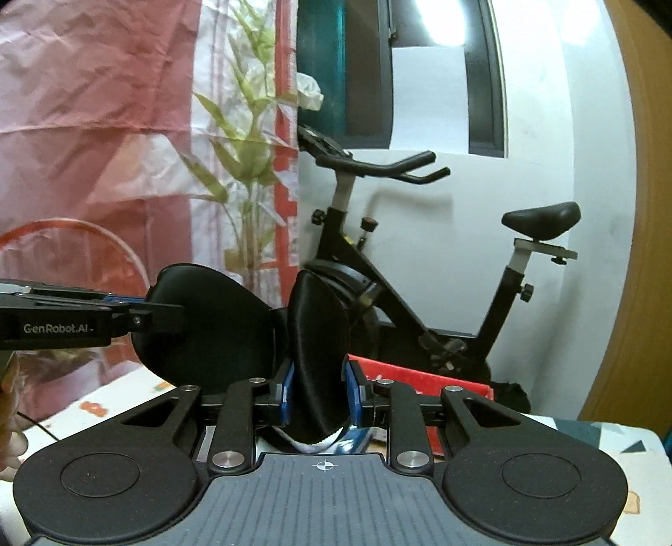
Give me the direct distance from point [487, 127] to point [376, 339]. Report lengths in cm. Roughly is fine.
97
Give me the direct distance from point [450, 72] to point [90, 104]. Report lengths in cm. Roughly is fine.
131
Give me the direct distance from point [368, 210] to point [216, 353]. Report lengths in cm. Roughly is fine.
111
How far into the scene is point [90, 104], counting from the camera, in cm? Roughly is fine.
33
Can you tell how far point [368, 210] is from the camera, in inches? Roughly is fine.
48
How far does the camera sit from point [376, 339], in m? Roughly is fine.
1.03
